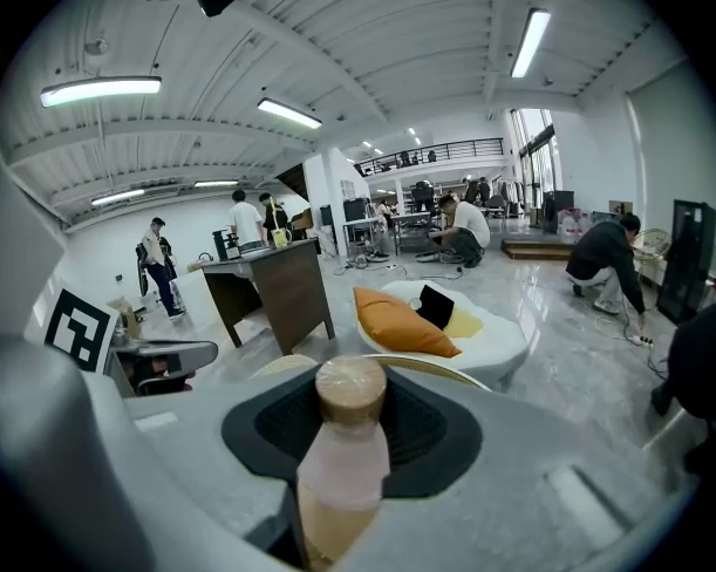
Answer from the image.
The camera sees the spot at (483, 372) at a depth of 54.0 centimeters.
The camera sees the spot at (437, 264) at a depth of 248.8 centimeters.
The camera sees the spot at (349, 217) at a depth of 397.2 centimeters.
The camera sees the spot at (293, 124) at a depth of 242.0 centimeters.
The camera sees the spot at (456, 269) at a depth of 220.3 centimeters.
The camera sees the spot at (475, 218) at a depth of 199.3 centimeters.
